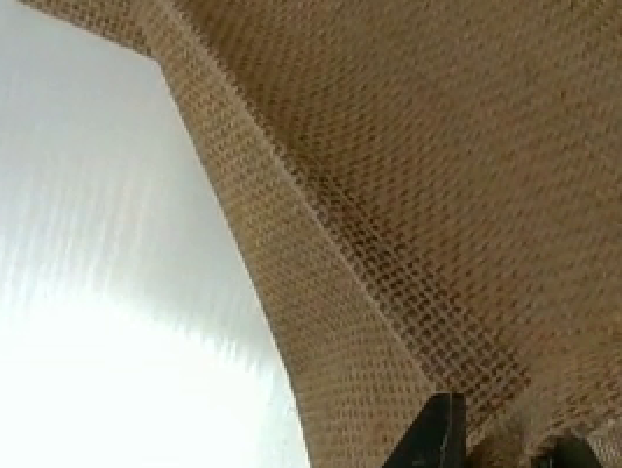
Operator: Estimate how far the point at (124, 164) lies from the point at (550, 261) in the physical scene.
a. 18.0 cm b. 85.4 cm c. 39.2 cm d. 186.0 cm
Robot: a. 18.0 cm
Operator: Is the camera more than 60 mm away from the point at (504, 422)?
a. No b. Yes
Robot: b. Yes
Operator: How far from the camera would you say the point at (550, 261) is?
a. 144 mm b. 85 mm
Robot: a. 144 mm
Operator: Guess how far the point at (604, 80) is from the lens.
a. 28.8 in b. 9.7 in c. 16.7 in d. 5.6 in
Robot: d. 5.6 in
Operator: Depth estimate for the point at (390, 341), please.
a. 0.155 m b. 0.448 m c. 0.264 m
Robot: a. 0.155 m
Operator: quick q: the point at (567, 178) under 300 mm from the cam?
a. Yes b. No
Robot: a. Yes
